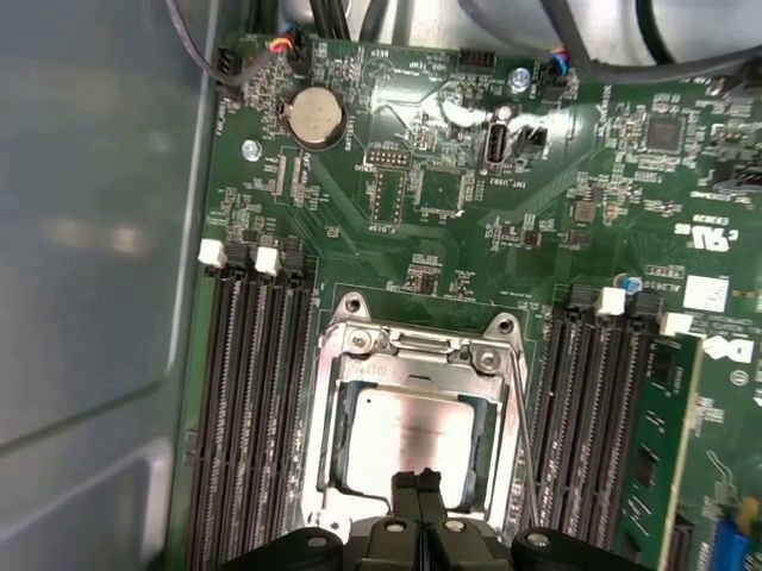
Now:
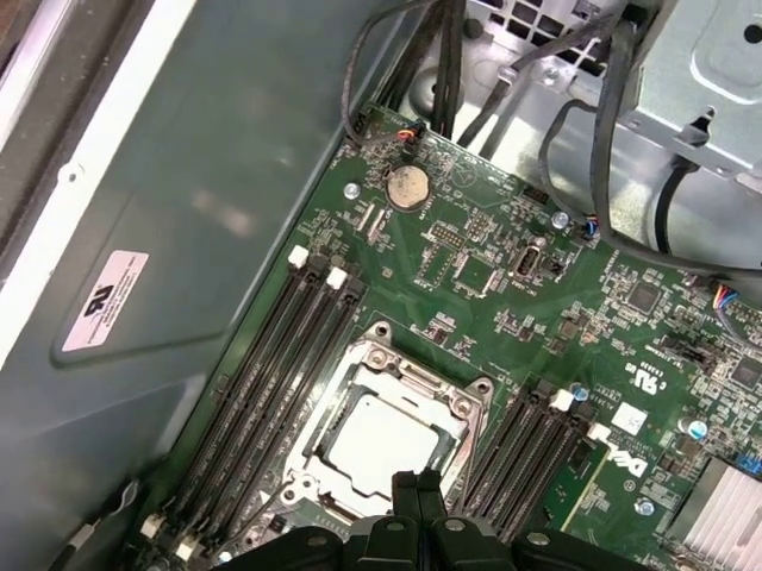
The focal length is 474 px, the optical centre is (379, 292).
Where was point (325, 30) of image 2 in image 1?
out of view
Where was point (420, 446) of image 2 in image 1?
[455, 428]
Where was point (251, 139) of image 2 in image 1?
[26, 97]
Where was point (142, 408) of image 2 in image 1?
[73, 516]
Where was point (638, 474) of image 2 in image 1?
[746, 358]
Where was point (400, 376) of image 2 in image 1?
[396, 351]
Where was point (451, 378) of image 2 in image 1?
[461, 330]
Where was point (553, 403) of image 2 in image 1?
[600, 310]
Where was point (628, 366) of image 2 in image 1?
[678, 229]
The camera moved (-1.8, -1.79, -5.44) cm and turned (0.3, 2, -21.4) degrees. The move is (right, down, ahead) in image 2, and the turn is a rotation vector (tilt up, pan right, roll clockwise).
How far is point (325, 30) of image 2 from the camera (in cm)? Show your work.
In image 1: out of view, so can't triangulate
Depth: about 16.2 cm
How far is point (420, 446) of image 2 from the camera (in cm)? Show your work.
In image 1: (455, 428)
Lens distortion: small
Without the rotation = (455, 428) rotated by (-0.3, -2, 21.4) degrees = (383, 446)
Disparity in x = 383 - 420 = -37 px
Pixels from centre = 383 - 379 = 4 px
Depth = (focal length * move right - pixels from centre * move ahead) / disparity = (474 * (-1.8) - 4 * (-5.44)) / (-37) = (-853.2 - (-21.76)) / (-37) = -831.44 / (-37) = 22.5 cm
